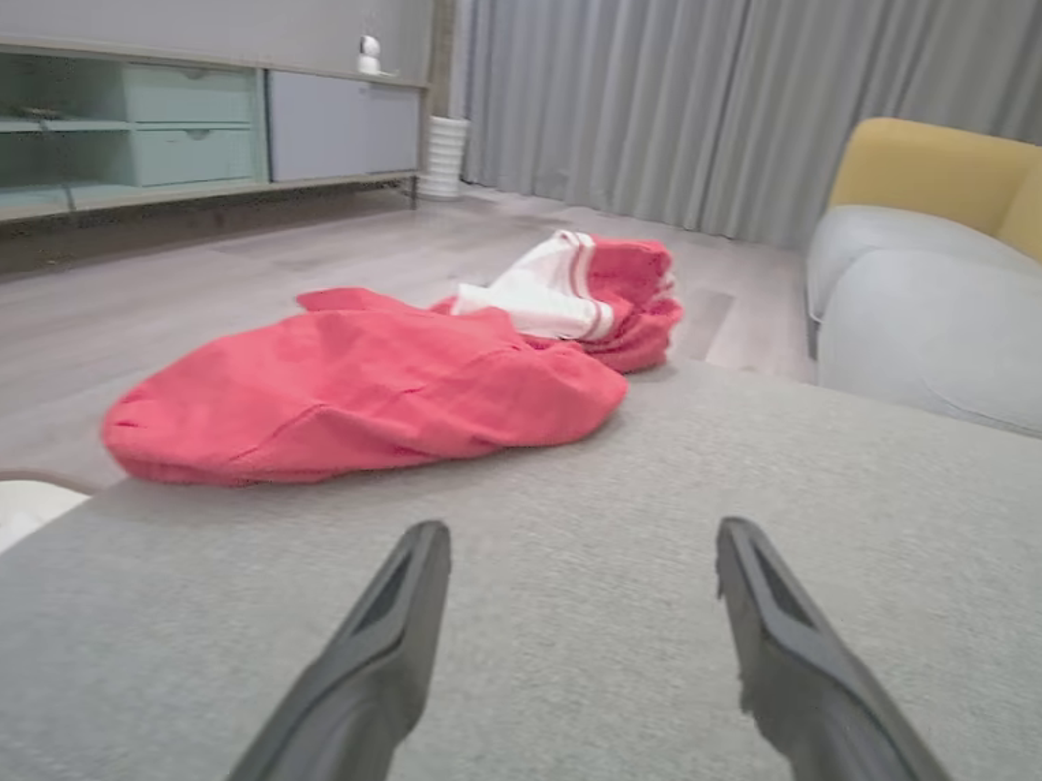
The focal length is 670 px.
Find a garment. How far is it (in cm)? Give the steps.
Position in the image: (376, 384)
Opposite edges: (105, 418), (578, 347)
Size in pixels = √((578 − 105)² + (418 − 347)²) = 478 px
True size ≈ 24.0 cm
Distance = focal length × true size ÷ size in pixels = 670 × 24.0 ÷ 478 = 33.6 cm
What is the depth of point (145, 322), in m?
1.38
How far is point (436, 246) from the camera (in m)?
2.38
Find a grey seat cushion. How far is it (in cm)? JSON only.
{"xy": [977, 343], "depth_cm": 79.8}
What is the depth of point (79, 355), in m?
1.21
